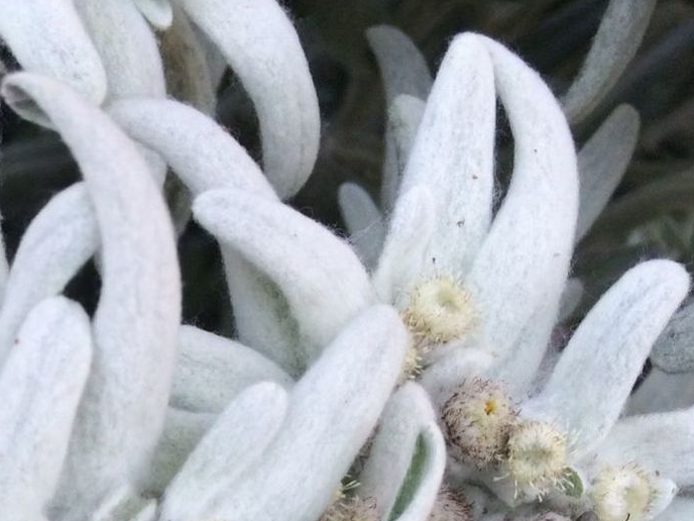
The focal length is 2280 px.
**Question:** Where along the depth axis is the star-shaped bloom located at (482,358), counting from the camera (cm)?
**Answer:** 13.0 cm

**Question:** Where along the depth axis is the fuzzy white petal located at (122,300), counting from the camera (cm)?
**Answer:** 11.7 cm

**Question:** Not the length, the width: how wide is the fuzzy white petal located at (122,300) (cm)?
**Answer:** 0.4 cm

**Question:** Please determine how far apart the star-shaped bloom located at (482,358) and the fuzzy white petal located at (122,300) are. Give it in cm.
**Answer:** 2.4 cm

